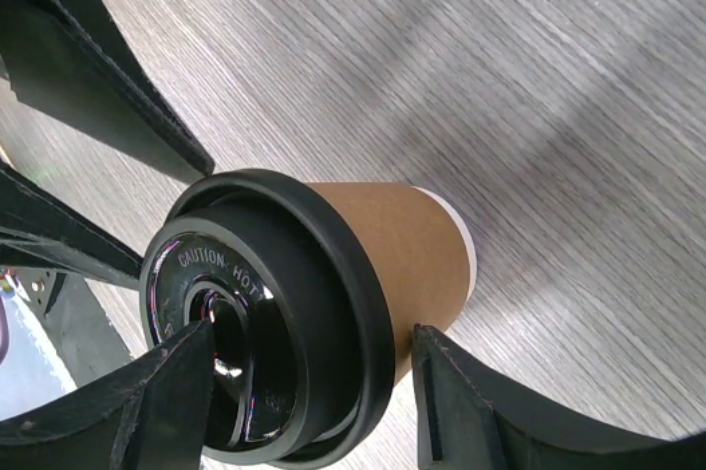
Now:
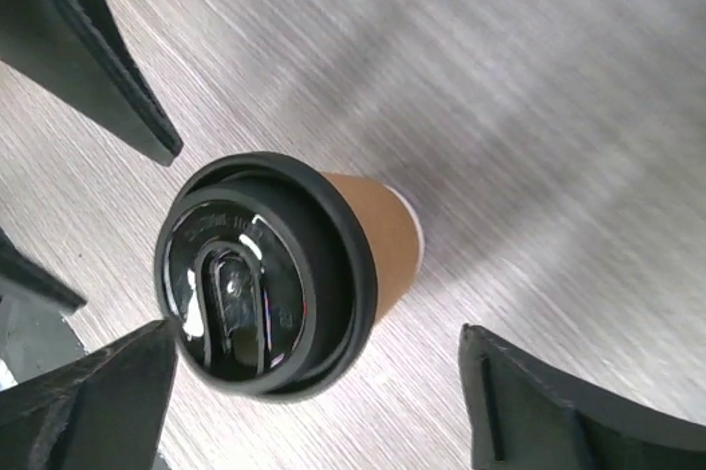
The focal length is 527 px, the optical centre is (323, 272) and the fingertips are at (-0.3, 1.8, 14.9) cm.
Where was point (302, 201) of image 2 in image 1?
[290, 229]
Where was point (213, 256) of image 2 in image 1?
[200, 299]
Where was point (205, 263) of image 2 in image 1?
[192, 306]
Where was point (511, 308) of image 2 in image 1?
[588, 350]
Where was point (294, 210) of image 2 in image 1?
[277, 242]
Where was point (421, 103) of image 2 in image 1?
[477, 93]
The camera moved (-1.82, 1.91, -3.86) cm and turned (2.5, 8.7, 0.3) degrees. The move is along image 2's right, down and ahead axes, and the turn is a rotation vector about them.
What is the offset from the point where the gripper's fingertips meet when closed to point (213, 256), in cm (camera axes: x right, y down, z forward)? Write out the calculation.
In image 1: (200, 299)
Lens distortion: small
With the camera's turn undone = (200, 299) rotated by (-2.5, -8.7, -0.3) degrees = (111, 325)
Shift in x = 111 - 213 = -102 px
Pixels from centre = 111 - 323 = -212 px
Depth = (focal length * move right - pixels from centre * move ahead) / shift = (527 * (-1.82) - (-212) * (-3.86)) / (-102) = (-959.14 - 818.32) / (-102) = -1777.46 / (-102) = 17.4 cm
Right of the camera = (x - centre x) * depth / focal length = (213 - 323) * 17.4 / 527 = -3.6 cm
Down from the camera = (y - centre y) * depth / focal length = (256 - 272) * 17.4 / 527 = -0.5 cm
From the fingertips = (right, down, depth) - fingertips = (-3.6, -0.5, 17.4) - (-0.3, 1.8, 14.9) = (-3.3, -2.3, 2.5) cm
Between the fingers? no
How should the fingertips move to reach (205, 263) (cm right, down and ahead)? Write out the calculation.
In image 1: (192, 306)
Lens distortion: small
With the camera's turn undone = (192, 306) rotated by (-2.5, -8.7, -0.3) degrees = (103, 333)
Shift in x = 103 - 205 = -102 px
Pixels from centre = 103 - 323 = -220 px
Depth = (focal length * move right - pixels from centre * move ahead) / shift = (527 * (-1.82) - (-220) * (-3.86)) / (-102) = (-959.14 - 849.2) / (-102) = -1808.34 / (-102) = 17.7 cm
Right of the camera = (x - centre x) * depth / focal length = (205 - 323) * 17.7 / 527 = -4.0 cm
Down from the camera = (y - centre y) * depth / focal length = (263 - 272) * 17.7 / 527 = -0.3 cm
From the fingertips = (right, down, depth) - fingertips = (-4.0, -0.3, 17.7) - (-0.3, 1.8, 14.9) = (-3.7, -2.1, 2.8) cm
Between the fingers? no
